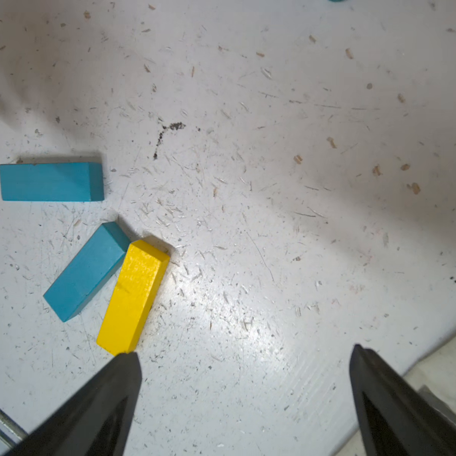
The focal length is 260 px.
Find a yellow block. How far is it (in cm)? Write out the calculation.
Location: (147, 262)
Opposite edges: (111, 353), (151, 246)
Size in pixels = √((151 - 111)² + (353 - 246)²) = 114 px
Physical size ≈ 9.2 cm
Depth = focal length · physical size / size in pixels = 260 · 9.2 / 114 = 21.0 cm
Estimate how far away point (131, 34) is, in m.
0.187
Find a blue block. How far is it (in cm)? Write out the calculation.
Location: (96, 262)
Opposite edges: (55, 312), (121, 231)
Size in pixels = √((121 - 55)² + (312 - 231)²) = 104 px
Physical size ≈ 8.8 cm
Depth = focal length · physical size / size in pixels = 260 · 8.8 / 104 = 22.0 cm
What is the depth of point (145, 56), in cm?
18.7
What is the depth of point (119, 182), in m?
0.203
